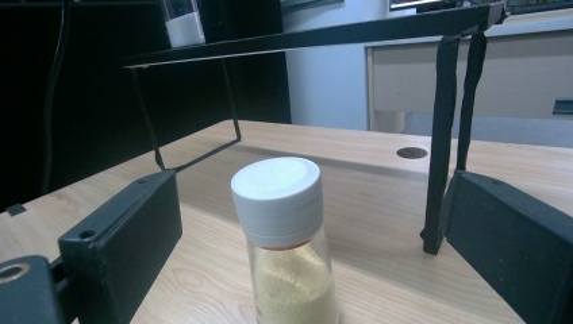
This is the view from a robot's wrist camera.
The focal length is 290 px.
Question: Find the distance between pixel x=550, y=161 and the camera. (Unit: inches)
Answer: The camera is 19.6 inches from pixel x=550, y=161.

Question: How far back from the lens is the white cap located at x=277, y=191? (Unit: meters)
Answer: It's about 0.198 meters away.

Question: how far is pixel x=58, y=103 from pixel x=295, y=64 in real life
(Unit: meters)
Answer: They're about 1.437 meters apart.

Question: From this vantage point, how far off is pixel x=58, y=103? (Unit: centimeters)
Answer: Somewhere near 109.4 centimeters.

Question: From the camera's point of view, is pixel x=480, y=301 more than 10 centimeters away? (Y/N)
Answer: Y

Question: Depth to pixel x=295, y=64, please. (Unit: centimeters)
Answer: I'd say 209.1 centimeters.

